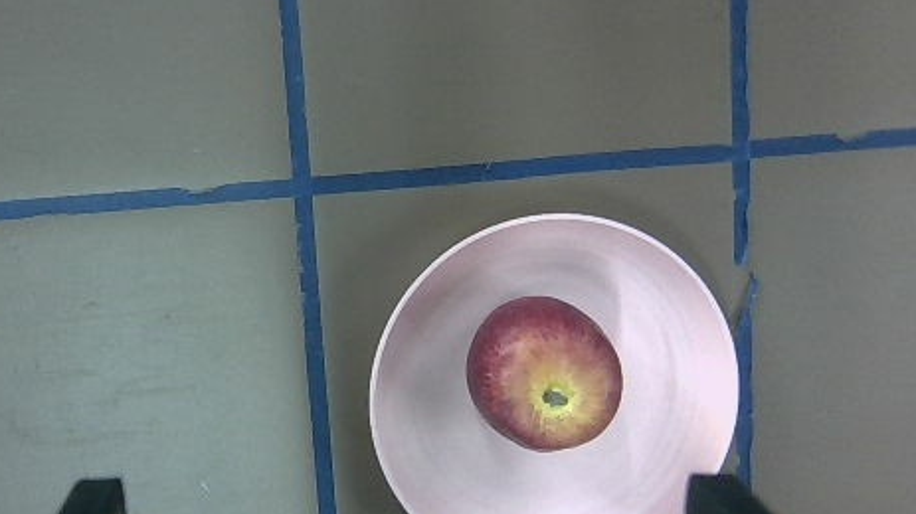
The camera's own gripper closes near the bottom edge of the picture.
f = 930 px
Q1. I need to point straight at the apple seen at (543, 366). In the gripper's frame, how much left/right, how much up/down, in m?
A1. Right 0.079 m, down 0.060 m.

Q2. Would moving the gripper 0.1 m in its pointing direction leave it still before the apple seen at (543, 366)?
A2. Yes.

